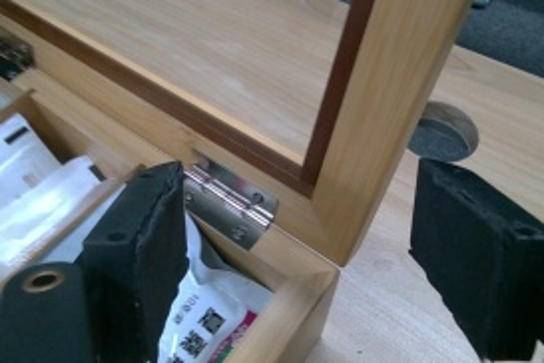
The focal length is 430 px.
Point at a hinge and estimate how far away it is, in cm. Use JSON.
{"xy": [228, 202], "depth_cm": 15.2}
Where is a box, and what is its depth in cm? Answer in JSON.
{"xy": [132, 94], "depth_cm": 16.5}
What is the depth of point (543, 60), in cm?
128.3
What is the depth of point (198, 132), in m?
0.15
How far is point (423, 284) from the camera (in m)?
0.21
